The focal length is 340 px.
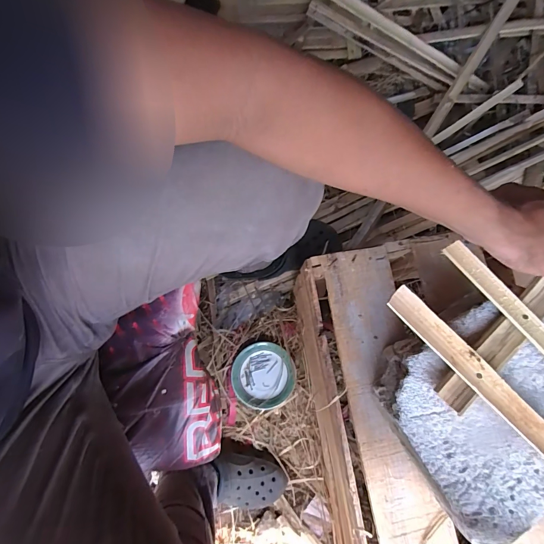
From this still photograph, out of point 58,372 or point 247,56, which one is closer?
point 247,56

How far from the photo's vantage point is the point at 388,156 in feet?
0.804

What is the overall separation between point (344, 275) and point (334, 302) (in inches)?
1.51

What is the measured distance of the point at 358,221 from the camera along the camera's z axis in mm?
793

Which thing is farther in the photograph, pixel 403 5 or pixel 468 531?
pixel 403 5

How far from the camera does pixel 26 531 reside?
299mm

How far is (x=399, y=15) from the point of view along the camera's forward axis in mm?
878

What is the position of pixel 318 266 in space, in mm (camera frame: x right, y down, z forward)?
(63, -8, 454)

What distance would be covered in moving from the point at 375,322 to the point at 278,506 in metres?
0.530

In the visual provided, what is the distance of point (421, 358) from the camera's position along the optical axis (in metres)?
0.343

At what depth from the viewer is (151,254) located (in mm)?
314

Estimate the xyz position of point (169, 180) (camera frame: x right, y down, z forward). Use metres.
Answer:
(-0.078, -0.070, 0.257)

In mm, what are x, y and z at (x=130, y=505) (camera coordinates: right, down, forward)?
(-144, 237, 343)

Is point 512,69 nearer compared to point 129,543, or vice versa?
point 129,543

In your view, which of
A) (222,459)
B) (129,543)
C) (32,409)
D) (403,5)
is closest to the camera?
(129,543)

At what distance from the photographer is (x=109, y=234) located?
29.8 cm

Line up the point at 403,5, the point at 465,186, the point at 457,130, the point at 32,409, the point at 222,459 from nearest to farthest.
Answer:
1. the point at 465,186
2. the point at 32,409
3. the point at 222,459
4. the point at 457,130
5. the point at 403,5

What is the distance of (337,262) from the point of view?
450 mm

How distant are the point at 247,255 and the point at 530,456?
0.330m

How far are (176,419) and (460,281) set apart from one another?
44.2 centimetres

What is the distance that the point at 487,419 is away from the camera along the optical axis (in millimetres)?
327

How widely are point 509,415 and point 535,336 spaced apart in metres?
0.080

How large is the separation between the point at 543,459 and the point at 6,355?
488mm
